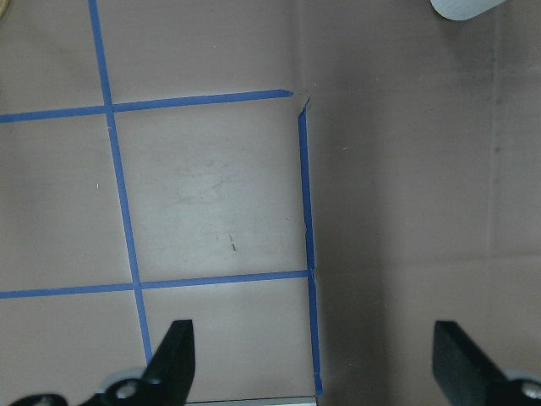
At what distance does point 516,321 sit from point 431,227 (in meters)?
0.189

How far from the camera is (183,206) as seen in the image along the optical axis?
1.701 feet

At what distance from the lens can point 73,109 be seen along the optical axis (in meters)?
0.494

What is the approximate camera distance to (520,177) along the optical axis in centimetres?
50.5

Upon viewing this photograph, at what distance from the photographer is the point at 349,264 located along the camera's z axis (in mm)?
532

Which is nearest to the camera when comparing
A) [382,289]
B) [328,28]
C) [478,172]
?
[328,28]

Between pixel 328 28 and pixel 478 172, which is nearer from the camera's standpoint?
pixel 328 28

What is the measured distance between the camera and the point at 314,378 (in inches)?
22.34

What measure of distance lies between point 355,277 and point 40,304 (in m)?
0.440

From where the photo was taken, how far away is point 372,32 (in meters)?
0.471

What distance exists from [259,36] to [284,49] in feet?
0.108

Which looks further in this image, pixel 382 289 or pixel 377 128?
pixel 382 289

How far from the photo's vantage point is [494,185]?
508mm

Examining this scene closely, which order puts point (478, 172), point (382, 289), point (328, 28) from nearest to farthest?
point (328, 28)
point (478, 172)
point (382, 289)

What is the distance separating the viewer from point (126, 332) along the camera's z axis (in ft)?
1.824

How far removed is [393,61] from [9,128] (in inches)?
19.31

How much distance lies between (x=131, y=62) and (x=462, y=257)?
498mm

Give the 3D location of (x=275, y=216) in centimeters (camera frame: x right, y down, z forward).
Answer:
(0.4, 1.5, 51.9)

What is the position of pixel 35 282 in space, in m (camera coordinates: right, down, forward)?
(-0.330, 0.109, 0.543)

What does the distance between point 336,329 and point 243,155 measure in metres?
0.275

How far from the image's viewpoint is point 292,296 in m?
0.543

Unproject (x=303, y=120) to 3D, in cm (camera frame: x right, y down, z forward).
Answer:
(3.9, -10.6, 49.4)

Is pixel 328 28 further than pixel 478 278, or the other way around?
pixel 478 278
